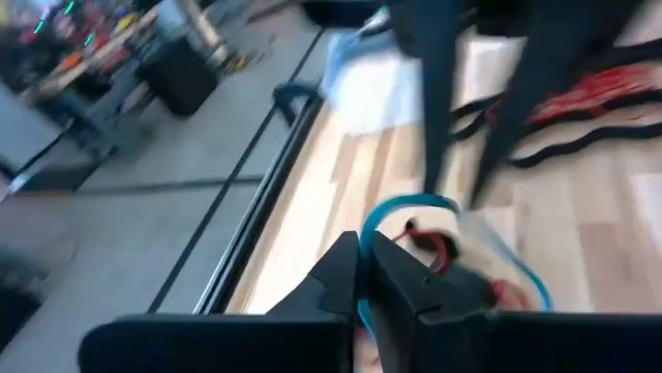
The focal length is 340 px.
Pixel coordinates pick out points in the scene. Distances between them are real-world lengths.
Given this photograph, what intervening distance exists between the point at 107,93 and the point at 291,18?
7.340ft

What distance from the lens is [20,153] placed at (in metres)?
3.553

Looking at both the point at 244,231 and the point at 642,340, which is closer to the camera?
the point at 642,340

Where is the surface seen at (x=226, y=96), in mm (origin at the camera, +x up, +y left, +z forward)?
(886, 1028, 3206)

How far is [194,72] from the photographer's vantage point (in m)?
3.253

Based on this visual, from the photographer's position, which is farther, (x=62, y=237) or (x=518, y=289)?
(x=62, y=237)

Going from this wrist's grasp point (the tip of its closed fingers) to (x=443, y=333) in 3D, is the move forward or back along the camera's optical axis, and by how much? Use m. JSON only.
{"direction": "back", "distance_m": 0.060}

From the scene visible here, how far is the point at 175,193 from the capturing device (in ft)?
7.747

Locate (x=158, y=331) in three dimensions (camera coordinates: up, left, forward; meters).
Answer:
(-0.015, 0.018, 0.035)

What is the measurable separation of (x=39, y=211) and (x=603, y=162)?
415.3 cm

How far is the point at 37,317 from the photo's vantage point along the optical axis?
2.028m

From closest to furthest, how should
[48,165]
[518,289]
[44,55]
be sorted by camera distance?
[518,289]
[44,55]
[48,165]

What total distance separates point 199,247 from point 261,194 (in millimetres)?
1579

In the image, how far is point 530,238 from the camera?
0.274 meters

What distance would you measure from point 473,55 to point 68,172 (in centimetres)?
421.6

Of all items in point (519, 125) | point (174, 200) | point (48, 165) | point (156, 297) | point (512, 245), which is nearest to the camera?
point (519, 125)

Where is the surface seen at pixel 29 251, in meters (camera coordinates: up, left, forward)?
(-0.499, 2.453, 2.678)

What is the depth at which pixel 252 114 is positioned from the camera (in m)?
2.714

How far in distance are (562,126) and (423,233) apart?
185 millimetres

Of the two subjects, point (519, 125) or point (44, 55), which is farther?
point (44, 55)

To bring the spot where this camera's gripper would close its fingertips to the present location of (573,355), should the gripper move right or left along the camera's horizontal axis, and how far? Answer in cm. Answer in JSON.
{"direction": "right", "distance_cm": 1.6}

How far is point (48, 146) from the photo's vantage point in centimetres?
371.9

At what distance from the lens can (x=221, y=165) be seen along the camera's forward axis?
236.8cm

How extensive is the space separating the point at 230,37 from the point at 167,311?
13.085 feet

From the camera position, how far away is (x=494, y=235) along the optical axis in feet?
0.946

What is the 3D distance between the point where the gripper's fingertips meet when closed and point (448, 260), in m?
0.188

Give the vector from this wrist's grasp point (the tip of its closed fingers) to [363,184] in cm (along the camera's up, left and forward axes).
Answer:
(2.4, -2.6, 28.7)
